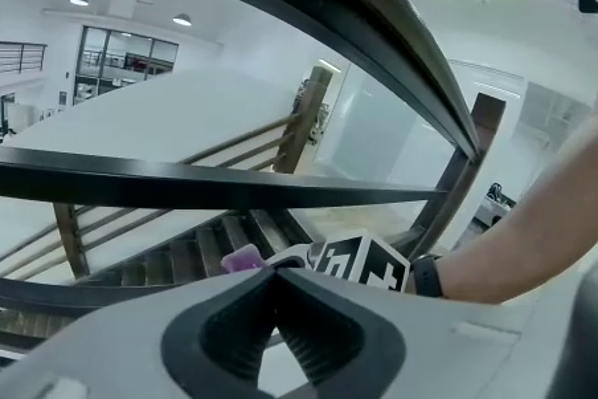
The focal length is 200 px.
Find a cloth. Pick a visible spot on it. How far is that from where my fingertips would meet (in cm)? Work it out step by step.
Where the fingertips would meet: at (285, 263), depth ≈ 11.0 cm
Cloth: at (240, 263), depth ≈ 24.7 cm
Forward = object depth − fingertip depth = 24.7 − 11.0 = 13.7 cm
Right of the fingertips ≈ -4.9 cm
Down from the fingertips ≈ 6.7 cm
Distance = √(forward² + right² + down²) = √(13.7² + (-4.9)² + 6.7²) = 16.0 cm
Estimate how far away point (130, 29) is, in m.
4.750
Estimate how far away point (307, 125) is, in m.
1.835
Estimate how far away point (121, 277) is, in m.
1.480
